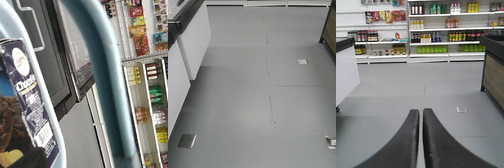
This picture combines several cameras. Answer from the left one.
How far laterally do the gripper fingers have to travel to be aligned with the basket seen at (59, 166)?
Left by 6.2 centimeters.

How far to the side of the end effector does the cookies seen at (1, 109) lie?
Left by 9.8 centimeters.

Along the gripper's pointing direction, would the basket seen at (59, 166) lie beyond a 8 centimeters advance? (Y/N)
Y.

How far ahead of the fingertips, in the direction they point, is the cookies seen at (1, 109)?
9.3 centimeters.

